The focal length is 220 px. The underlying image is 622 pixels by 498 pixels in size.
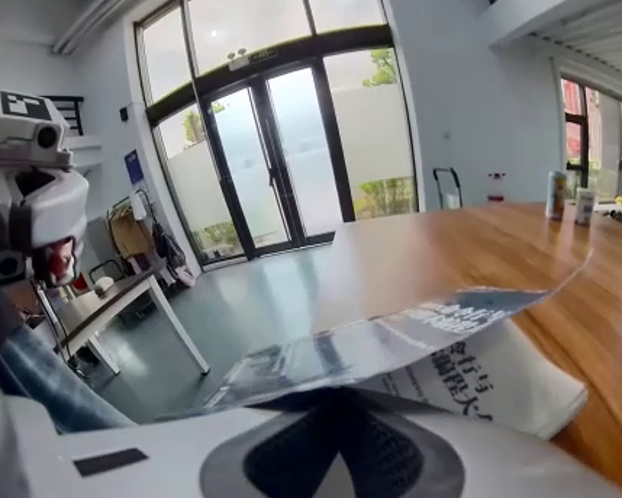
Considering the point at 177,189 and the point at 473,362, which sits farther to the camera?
the point at 177,189

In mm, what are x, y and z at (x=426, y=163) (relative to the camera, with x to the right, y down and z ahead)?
(1369, -1081, 2405)

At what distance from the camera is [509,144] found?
207.0cm

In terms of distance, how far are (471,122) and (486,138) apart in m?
0.27

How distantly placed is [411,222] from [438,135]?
2.37 metres

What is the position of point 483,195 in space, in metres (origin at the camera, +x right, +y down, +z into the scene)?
(2.186, -0.775, 2.334)

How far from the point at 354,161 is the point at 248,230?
182.8 cm

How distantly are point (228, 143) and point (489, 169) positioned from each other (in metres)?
3.50

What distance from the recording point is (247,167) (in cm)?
307.8

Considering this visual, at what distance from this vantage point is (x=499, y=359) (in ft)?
0.40

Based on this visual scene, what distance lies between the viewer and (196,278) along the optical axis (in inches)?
133.70

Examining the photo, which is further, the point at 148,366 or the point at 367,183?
the point at 367,183

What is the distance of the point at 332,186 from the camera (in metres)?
3.01

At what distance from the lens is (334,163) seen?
9.398 ft

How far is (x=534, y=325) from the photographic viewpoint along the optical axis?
17.3cm

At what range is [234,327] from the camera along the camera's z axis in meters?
1.76

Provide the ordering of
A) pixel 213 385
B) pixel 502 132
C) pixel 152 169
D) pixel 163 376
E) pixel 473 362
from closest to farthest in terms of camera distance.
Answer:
pixel 473 362 < pixel 213 385 < pixel 163 376 < pixel 502 132 < pixel 152 169

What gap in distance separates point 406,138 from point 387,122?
0.32m

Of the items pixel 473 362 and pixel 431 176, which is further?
pixel 431 176

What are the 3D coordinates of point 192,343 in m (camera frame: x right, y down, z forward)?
(-0.782, 0.578, 1.256)

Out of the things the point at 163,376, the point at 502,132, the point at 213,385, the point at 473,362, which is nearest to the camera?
the point at 473,362

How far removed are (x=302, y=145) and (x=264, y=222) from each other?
1211 mm

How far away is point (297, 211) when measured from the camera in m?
3.17
